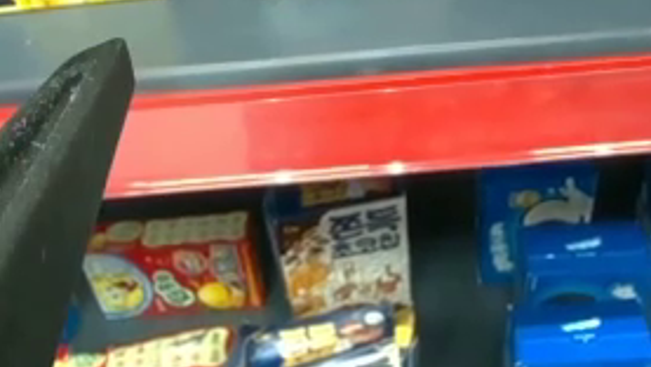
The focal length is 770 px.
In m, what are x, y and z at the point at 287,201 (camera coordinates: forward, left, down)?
(0.578, 0.027, 0.012)

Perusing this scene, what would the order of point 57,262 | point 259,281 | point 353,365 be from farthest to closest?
point 259,281
point 353,365
point 57,262

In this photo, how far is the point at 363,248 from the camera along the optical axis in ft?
1.98

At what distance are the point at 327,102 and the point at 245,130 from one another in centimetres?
3.4

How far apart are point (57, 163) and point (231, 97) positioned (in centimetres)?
19.8

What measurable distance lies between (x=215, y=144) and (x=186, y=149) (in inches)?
0.44

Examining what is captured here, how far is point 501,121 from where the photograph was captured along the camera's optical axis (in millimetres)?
297

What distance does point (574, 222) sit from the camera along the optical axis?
0.64m

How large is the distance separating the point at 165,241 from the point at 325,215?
0.475ft

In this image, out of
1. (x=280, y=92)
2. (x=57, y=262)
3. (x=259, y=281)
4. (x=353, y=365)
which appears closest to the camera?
(x=57, y=262)

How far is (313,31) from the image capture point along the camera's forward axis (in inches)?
12.11

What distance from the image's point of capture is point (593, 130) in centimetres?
29.9

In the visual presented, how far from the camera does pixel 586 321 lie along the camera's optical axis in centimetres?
51.6

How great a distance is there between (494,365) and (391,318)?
173 millimetres

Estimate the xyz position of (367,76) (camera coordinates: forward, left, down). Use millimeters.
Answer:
(296, -17, -42)

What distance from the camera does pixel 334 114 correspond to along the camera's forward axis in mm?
296

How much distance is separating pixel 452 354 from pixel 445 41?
402mm

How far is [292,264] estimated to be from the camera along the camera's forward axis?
61.0 cm

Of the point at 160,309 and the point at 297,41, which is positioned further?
the point at 160,309

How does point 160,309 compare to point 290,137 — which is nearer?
point 290,137

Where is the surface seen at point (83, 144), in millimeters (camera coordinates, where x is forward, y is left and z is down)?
(108, 33, -6)

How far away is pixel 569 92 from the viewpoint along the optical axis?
29.3 centimetres

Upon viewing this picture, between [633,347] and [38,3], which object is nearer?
[38,3]
